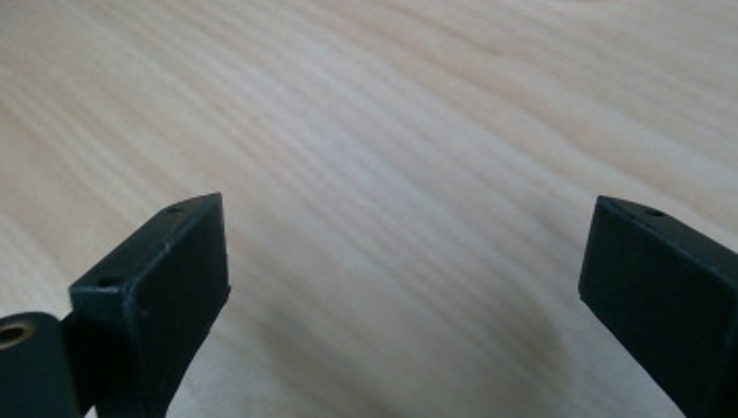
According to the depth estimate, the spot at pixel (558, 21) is 157 mm from the camera.
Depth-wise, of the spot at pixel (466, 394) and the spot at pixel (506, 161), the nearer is the spot at pixel (466, 394).
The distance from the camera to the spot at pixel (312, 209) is 127 mm.
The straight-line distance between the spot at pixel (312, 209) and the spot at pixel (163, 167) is 49 mm.
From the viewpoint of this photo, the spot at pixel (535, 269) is 117 mm away.
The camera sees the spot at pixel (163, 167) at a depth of 135 mm.
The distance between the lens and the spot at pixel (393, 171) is 132 mm.
